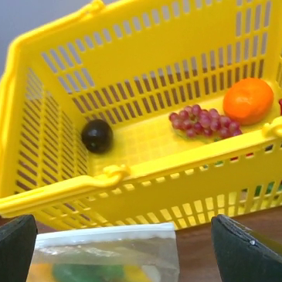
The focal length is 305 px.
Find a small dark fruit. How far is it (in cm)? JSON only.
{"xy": [96, 136], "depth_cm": 57.2}
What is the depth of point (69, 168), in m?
0.512
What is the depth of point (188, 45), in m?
0.504
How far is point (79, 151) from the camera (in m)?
0.575
